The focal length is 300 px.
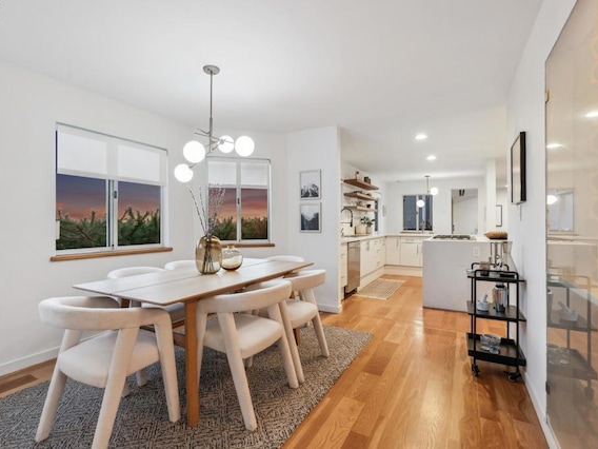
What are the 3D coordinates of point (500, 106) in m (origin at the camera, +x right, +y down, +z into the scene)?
(2.26, -1.32, 3.52)

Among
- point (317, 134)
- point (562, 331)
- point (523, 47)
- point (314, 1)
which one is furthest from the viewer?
point (317, 134)

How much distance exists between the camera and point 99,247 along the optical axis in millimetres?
3172

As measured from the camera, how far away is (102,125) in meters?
3.08

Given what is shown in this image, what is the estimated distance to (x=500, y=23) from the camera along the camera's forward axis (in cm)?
206

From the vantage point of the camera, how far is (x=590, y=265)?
117 cm

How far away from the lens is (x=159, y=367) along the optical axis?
2.50 m

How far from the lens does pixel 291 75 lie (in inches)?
106

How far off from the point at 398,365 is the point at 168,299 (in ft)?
6.57

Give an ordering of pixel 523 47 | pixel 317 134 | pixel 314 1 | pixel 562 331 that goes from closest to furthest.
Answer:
pixel 562 331
pixel 314 1
pixel 523 47
pixel 317 134

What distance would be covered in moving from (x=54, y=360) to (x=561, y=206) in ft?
12.7

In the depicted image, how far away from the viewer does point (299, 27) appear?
204 cm

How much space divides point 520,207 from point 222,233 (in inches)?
136

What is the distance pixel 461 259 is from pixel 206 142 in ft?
13.1

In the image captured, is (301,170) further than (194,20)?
Yes

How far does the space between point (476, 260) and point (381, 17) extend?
11.5 feet

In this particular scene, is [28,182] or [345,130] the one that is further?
[345,130]

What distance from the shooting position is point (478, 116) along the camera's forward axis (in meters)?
3.81

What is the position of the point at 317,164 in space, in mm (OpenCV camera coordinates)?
(253, -848, 4311)

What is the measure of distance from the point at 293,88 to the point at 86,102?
2.08 m

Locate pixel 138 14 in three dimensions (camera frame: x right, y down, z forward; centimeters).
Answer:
(-102, -133, 186)

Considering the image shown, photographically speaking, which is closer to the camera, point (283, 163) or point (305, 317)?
point (305, 317)

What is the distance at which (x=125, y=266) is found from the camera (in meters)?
3.28
